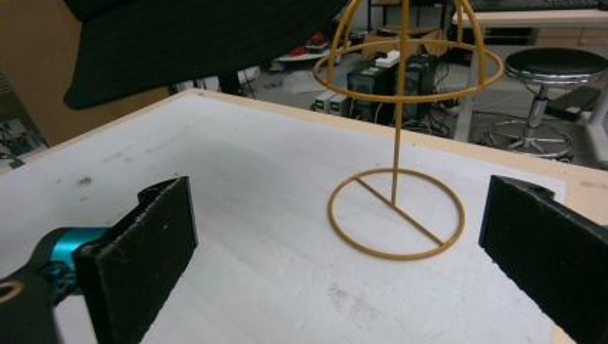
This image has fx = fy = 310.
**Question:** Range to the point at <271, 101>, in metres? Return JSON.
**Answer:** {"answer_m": 2.387}

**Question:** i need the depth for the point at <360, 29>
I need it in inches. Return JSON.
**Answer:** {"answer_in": 123.6}

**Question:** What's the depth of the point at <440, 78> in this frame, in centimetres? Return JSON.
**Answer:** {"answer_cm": 219.8}

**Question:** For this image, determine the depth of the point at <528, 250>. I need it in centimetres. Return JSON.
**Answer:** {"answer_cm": 7.6}

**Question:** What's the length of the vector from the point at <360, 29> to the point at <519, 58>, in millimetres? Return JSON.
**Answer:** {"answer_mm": 2182}

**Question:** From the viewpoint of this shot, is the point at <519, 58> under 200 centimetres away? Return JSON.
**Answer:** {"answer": true}

